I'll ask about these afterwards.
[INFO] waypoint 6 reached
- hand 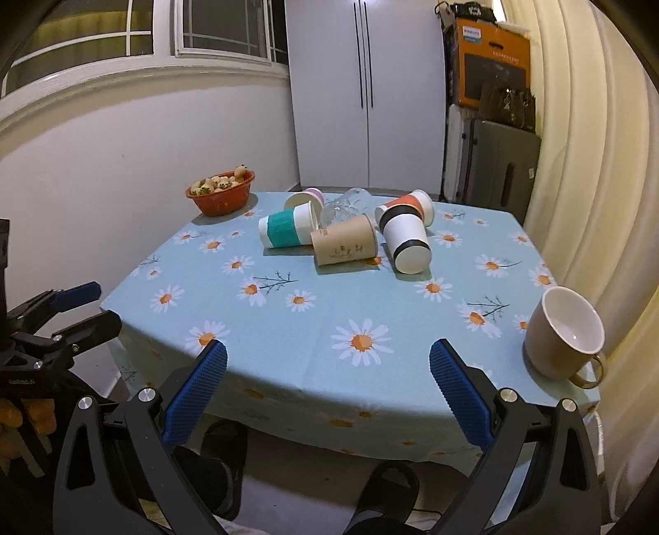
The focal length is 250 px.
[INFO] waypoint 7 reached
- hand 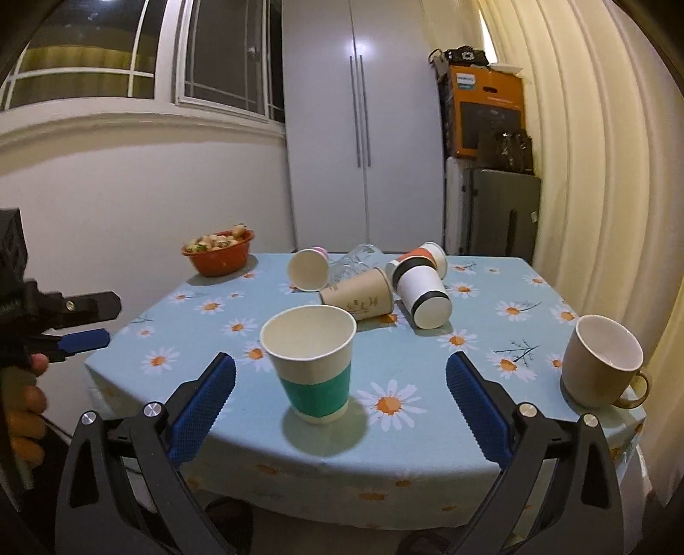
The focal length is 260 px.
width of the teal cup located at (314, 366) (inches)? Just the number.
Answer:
2.4
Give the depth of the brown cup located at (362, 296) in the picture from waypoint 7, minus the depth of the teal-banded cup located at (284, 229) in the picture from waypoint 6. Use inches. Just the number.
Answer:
-2.3
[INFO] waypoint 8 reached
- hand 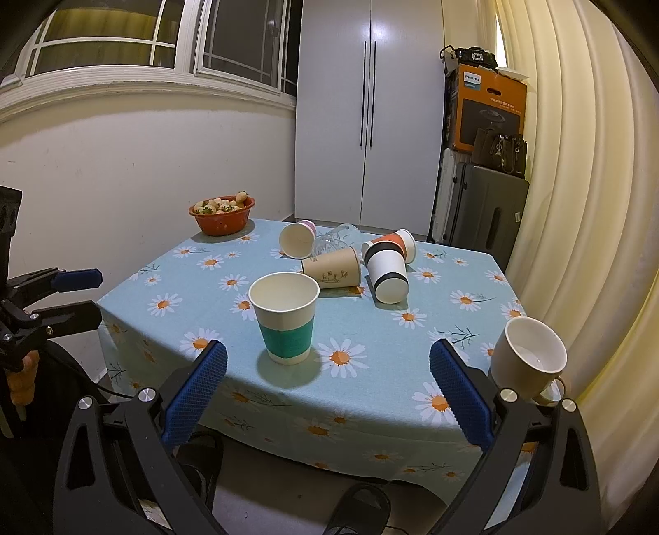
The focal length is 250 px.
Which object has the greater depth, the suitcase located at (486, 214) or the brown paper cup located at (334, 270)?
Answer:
suitcase
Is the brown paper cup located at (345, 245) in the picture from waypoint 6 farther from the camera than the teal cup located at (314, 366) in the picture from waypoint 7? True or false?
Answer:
true
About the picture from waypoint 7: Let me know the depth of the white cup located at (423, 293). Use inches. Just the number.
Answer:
12.6
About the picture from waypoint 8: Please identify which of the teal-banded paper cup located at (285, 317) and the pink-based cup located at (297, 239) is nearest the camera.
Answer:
teal-banded paper cup
